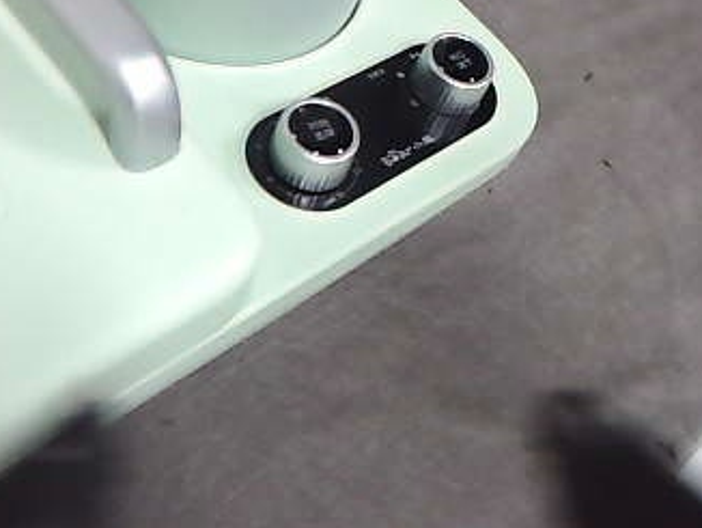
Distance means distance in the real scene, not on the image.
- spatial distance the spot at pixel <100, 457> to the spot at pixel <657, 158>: 484 millimeters.
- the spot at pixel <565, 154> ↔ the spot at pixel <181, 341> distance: 274 millimeters.
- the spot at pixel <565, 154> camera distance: 522 millimeters.
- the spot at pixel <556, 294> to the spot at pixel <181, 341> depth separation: 147 millimeters.
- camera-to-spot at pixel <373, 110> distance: 413 millimeters.
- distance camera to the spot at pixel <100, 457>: 108 millimeters.
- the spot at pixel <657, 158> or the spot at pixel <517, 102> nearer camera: The spot at pixel <517, 102>.
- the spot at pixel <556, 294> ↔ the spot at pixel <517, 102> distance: 95 millimeters.
